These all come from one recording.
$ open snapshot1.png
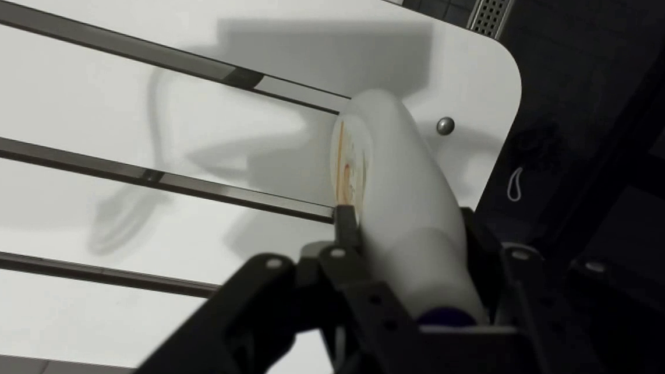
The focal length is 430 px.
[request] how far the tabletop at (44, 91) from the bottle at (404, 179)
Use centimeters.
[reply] roughly 25.8 centimeters
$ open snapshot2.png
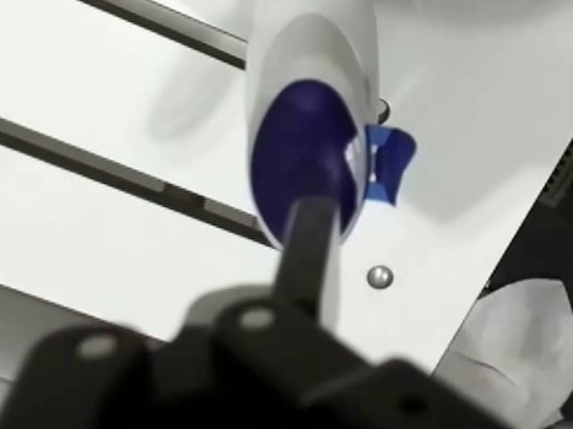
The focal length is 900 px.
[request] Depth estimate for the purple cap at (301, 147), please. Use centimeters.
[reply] roughly 21.9 centimeters
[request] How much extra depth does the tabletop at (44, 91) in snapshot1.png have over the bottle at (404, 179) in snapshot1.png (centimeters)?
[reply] roughly 12.8 centimeters
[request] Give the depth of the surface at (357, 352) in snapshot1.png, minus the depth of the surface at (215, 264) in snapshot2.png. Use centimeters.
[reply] -41.8 centimeters
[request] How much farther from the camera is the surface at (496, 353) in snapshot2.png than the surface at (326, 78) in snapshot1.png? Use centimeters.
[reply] 80.5 centimeters
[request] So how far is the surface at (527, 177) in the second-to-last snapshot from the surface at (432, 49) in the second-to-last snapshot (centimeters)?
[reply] roughly 74.7 centimeters
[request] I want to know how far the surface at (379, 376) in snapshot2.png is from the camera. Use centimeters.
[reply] roughly 9.7 centimeters
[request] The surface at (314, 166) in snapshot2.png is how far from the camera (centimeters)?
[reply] roughly 22.0 centimeters
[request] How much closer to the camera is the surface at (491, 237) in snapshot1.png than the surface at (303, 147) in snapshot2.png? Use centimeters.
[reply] 7.7 centimeters
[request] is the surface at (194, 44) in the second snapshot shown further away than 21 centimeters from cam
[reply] yes
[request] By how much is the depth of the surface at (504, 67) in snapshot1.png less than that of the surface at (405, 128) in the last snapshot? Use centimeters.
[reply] 12.8 centimeters
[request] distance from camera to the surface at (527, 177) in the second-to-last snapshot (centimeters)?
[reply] roughly 96.3 centimeters
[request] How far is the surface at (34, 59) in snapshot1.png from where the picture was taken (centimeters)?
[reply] roughly 27.2 centimeters
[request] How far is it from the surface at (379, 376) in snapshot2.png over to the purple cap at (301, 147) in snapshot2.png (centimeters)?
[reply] roughly 12.7 centimeters
